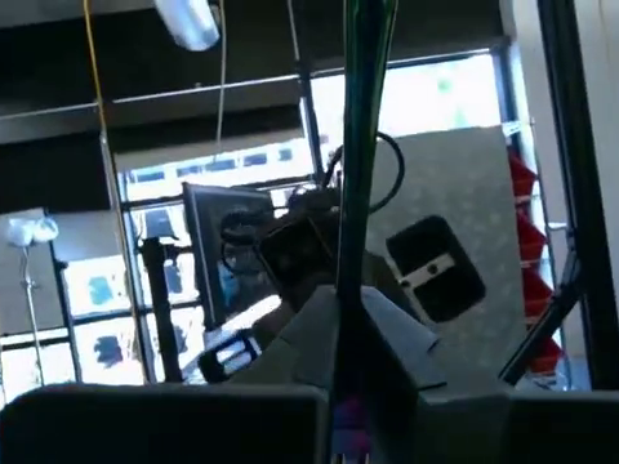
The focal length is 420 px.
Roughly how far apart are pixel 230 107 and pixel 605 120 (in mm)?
2401

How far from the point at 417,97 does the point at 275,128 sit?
3.446 ft

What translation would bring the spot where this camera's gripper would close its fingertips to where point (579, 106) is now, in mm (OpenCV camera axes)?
(354, -189, 451)

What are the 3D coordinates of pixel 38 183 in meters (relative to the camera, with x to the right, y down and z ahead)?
(-2.013, -0.359, 3.062)

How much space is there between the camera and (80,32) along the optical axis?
302.5cm

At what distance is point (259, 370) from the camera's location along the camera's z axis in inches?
2.49

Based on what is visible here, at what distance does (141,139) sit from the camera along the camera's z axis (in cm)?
314.7

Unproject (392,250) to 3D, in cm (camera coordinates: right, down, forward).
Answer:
(5.4, 1.2, 27.4)

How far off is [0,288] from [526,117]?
381.3 centimetres

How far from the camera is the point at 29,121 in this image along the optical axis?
301.2 cm

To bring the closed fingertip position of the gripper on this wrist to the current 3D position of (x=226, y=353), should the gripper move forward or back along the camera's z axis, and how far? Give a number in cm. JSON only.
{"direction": "forward", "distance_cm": 15.8}

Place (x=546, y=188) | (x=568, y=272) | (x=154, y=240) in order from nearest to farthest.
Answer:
1. (x=568, y=272)
2. (x=154, y=240)
3. (x=546, y=188)

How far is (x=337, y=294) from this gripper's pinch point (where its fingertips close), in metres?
0.013

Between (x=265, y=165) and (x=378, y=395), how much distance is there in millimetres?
3159

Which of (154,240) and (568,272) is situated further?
(154,240)

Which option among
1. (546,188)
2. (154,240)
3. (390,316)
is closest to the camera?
(390,316)

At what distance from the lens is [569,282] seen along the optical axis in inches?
22.77

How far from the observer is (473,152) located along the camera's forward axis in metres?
2.395

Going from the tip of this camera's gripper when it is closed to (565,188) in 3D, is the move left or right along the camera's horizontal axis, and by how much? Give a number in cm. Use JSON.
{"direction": "right", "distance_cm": 34.9}

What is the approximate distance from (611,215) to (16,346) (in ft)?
13.204

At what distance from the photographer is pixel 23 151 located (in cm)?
305.5

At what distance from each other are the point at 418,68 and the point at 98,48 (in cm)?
230.8

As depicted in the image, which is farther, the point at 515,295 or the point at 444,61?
the point at 444,61

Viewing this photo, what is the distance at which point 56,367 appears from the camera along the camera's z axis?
301.1 cm

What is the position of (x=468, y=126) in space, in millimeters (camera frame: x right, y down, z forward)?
(927, -612, 2434)

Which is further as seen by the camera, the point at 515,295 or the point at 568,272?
the point at 515,295

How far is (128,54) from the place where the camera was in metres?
3.022
